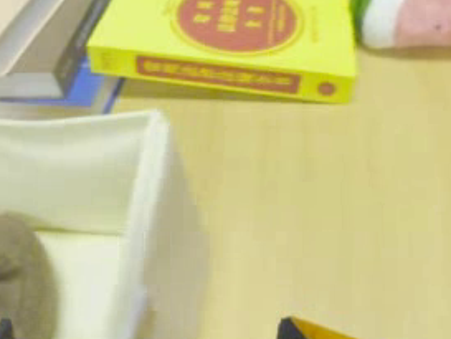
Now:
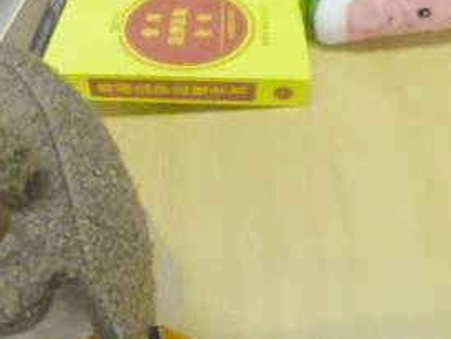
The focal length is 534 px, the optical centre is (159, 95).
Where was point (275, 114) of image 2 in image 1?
[316, 110]
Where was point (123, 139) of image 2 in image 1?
[166, 118]
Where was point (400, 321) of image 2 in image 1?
[420, 319]
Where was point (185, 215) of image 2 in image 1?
[218, 198]
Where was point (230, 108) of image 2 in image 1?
[273, 99]
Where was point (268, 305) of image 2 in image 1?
[290, 291]
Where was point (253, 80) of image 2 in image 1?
[299, 72]
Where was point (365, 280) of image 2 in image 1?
[390, 275]
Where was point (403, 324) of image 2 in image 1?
[423, 323]
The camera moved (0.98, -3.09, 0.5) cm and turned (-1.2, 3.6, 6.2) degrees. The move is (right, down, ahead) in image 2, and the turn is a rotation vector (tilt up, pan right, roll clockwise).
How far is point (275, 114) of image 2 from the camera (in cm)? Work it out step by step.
Same point in image 1: (316, 110)
Lens distortion: too large to triangulate
Estimated depth ≈ 50.8 cm
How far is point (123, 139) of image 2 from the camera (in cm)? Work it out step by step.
Same point in image 1: (166, 118)
Lens distortion: too large to triangulate
Estimated depth ≈ 52.6 cm
